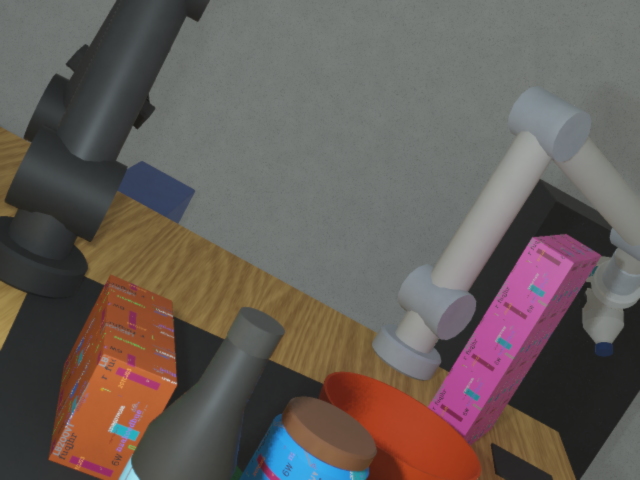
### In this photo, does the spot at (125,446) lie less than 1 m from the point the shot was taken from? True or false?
true

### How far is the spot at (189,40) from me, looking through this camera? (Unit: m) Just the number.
4.397

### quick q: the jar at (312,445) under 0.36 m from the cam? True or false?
false

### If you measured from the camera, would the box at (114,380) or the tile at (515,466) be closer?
box

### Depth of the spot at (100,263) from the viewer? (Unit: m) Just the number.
1.222

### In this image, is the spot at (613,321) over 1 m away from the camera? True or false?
true

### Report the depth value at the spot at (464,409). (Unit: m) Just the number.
1.195

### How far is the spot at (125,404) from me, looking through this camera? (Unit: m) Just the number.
0.787

